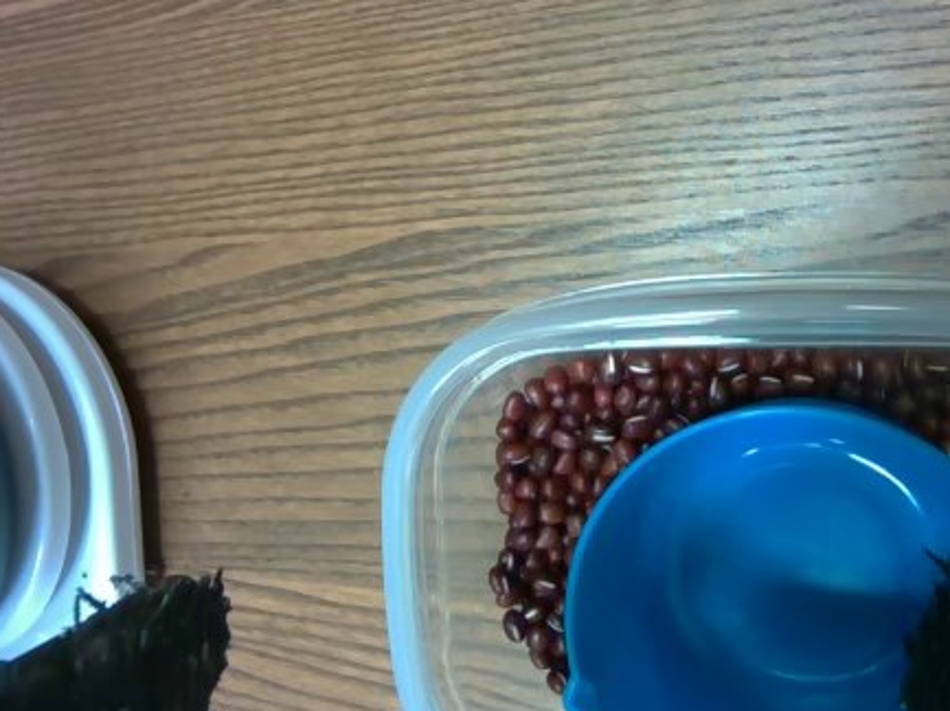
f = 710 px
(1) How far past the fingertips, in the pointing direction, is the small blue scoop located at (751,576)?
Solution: Approx. 4.6 cm.
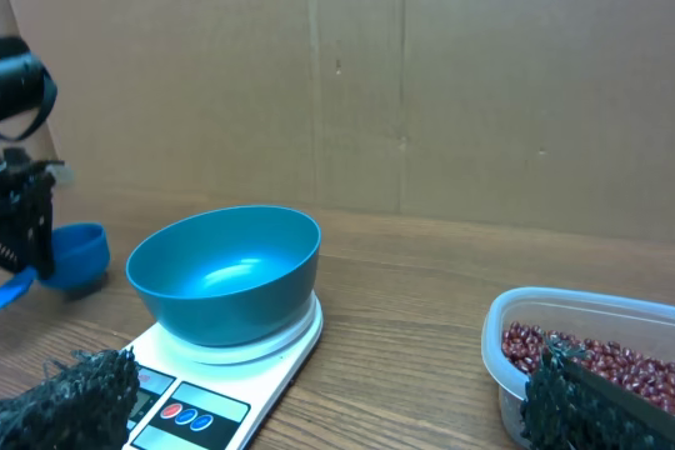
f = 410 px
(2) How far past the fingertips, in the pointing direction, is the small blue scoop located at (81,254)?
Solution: Approx. 31.6 cm.
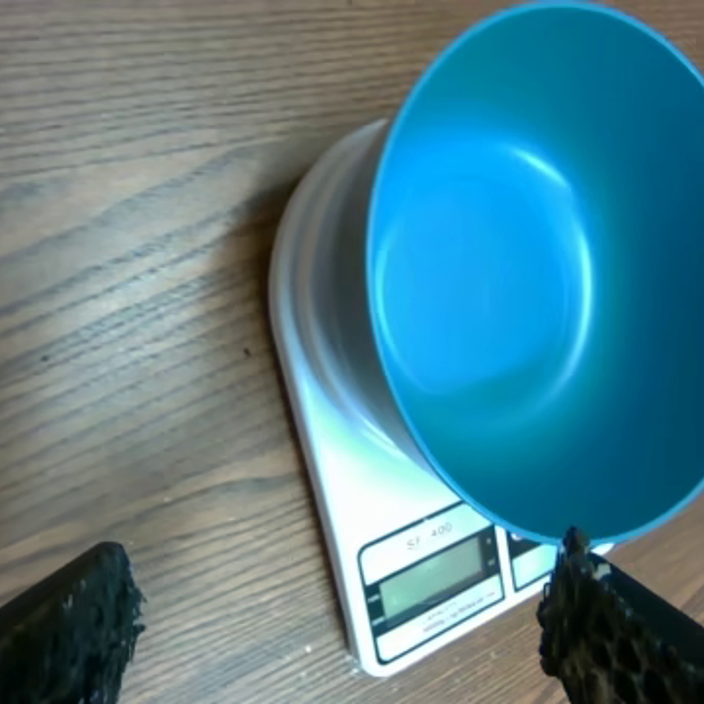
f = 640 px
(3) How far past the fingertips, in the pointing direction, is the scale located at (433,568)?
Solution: Approx. 12.9 cm.
